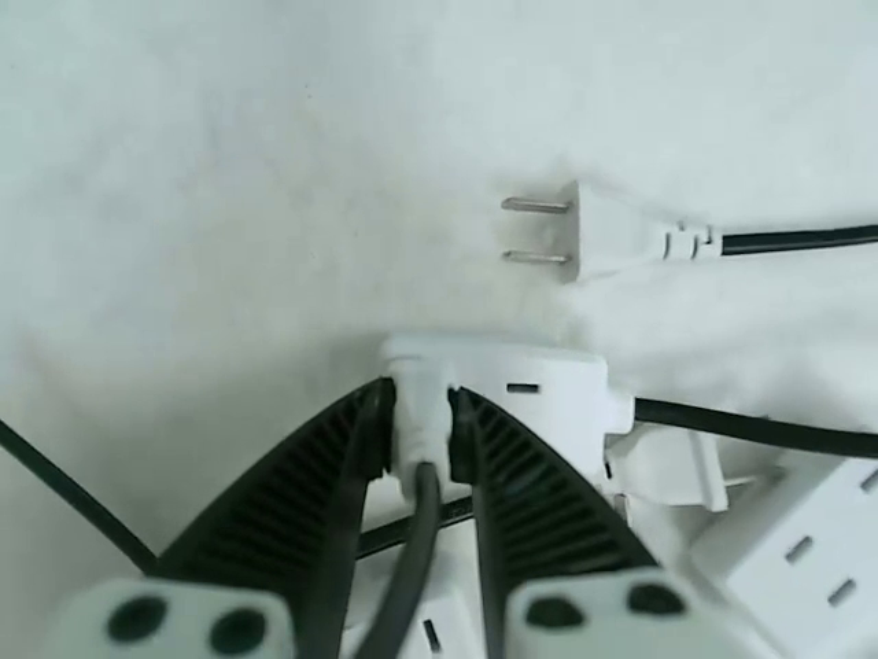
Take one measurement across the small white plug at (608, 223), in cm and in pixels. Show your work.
Real span ≈ 2.1 cm
Opposite edges: (603, 192), (616, 270)
Span in the image = √((616 − 603)² + (270 − 192)²) = 79 px
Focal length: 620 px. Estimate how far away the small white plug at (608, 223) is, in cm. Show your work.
Distance = focal length × real span ÷ span in the image = 620 × 2.1 ÷ 79 = 16.5 cm
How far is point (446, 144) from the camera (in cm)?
16.1
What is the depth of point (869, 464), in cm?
14.8
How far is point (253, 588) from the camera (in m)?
0.08
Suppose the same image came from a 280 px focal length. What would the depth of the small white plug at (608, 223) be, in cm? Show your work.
Distance = focal length × real span ÷ span in the image = 280 × 2.1 ÷ 79 = 7.4 cm
